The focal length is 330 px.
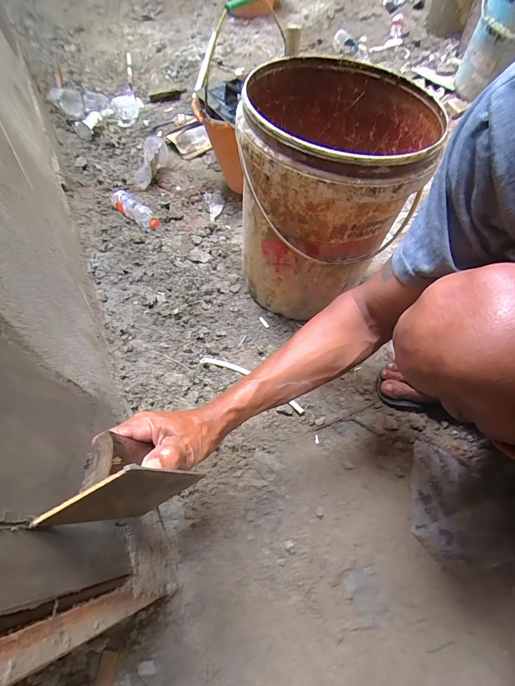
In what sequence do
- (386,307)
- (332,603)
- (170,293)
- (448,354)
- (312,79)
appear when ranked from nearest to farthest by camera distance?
(448,354) < (386,307) < (332,603) < (312,79) < (170,293)

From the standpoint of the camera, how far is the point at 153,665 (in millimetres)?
385

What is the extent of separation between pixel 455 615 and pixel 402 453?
22.0 cm

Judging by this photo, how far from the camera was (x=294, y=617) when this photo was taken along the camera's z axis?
0.436m

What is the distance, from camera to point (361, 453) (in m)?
0.575

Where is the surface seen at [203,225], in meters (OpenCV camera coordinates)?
(-0.142, -0.309, 0.869)

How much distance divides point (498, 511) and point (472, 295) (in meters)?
0.471

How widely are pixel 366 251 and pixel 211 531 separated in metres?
0.496

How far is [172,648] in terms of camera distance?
0.394 m

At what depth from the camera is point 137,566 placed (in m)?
0.347

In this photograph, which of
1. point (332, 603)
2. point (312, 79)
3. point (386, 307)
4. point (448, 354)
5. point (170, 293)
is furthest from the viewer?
point (170, 293)

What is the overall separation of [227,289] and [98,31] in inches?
60.80

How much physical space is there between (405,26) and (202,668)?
1939mm

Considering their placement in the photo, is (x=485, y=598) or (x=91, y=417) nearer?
(x=91, y=417)

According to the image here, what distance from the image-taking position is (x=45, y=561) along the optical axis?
8.71 inches

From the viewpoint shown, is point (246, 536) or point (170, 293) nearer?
point (246, 536)

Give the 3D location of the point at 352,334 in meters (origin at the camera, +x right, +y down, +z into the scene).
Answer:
(0.122, -0.011, 0.423)

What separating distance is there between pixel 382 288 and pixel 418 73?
1190mm

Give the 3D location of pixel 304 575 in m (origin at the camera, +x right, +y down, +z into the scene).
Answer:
(0.066, 0.325, 0.463)

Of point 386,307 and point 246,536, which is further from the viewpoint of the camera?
point 246,536

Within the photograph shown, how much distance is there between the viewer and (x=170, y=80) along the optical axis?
3.974 feet

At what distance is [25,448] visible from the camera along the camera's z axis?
25.4cm

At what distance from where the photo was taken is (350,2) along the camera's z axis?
4.688 feet
